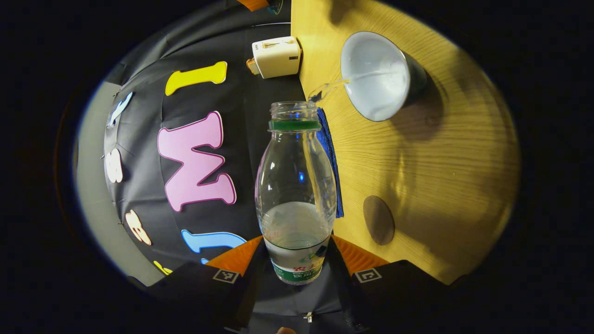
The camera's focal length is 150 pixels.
The distance separating the spot at (x=255, y=90) and the round brown coaster seen at (x=378, y=219) is roughly 62.2 cm.
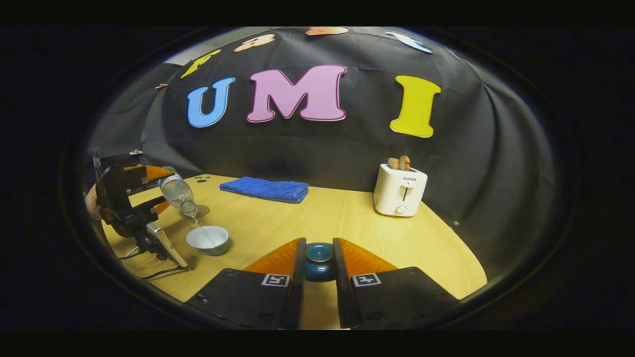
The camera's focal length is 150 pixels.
The distance separating the teacup seen at (x=207, y=239) and the spot at (x=354, y=280) is roughly 27.9 cm.
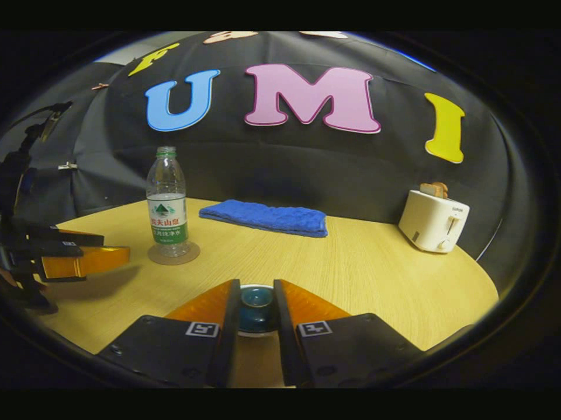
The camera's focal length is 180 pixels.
The distance separating the teacup seen at (x=256, y=306) and the spot at (x=360, y=271) is roughly 24.5 cm.
